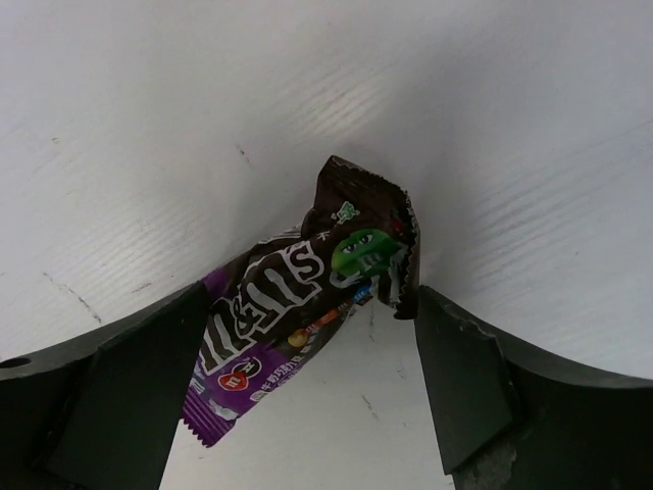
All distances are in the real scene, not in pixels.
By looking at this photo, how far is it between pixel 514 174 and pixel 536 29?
41 mm

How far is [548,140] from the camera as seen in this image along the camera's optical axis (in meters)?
0.121

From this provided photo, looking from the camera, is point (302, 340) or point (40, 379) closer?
point (40, 379)

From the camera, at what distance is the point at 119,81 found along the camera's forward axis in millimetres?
134

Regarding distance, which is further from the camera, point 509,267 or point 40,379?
point 509,267

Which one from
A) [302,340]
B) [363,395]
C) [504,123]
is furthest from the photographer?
[363,395]

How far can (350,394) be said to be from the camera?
0.170 metres

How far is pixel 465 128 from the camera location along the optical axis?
0.404ft

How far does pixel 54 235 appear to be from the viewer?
0.532 feet

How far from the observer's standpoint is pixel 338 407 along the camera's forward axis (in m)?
0.174

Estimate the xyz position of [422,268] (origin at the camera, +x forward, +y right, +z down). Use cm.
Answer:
(14.3, 3.4, 0.6)

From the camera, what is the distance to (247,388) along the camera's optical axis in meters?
0.155

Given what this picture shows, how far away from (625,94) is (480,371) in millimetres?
91

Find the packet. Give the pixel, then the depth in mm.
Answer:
[291, 311], 134 mm

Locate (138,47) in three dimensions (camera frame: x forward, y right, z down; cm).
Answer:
(12.9, -6.2, -6.6)

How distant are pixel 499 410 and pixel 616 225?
86mm

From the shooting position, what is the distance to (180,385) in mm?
125

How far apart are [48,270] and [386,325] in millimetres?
145
